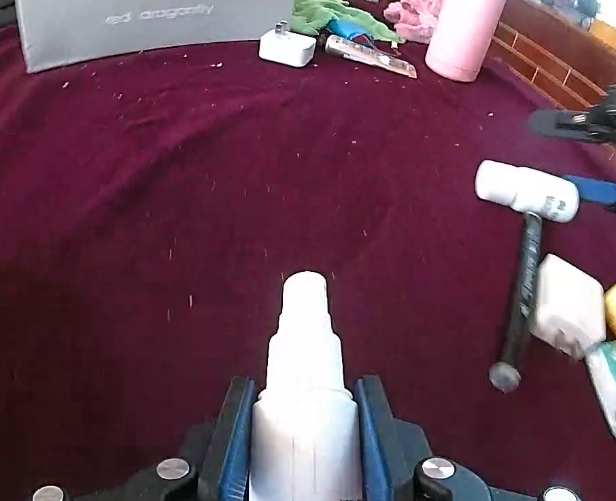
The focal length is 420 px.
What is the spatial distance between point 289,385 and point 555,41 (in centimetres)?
113.5

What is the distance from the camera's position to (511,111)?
42.3 centimetres

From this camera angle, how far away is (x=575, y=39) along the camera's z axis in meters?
0.780

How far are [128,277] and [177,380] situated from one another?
62 millimetres

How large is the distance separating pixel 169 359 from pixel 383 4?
686 millimetres

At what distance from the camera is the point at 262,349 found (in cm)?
18.1

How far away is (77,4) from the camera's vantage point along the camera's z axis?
0.299m

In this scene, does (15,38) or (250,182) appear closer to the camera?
(250,182)

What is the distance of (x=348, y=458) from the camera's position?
0.090 meters

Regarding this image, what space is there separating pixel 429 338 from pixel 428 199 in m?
0.111

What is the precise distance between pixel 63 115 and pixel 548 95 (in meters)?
1.075

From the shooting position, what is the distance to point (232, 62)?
37.5cm

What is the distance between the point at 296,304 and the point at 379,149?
21.1cm

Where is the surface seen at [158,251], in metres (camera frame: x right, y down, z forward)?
(-0.078, 0.000, 0.209)

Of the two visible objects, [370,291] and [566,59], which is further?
[566,59]

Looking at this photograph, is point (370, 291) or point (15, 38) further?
point (15, 38)

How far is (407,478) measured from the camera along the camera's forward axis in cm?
7.1

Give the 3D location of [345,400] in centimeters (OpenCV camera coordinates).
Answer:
(1.0, 3.7, 9.9)

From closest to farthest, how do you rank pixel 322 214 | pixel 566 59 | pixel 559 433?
pixel 559 433, pixel 322 214, pixel 566 59

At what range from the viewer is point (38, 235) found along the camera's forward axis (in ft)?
0.663

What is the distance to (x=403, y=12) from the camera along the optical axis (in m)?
0.516

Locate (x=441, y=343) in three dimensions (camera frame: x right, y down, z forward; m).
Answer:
(0.067, 0.046, 0.198)

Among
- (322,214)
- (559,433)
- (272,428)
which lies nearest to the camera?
(272,428)
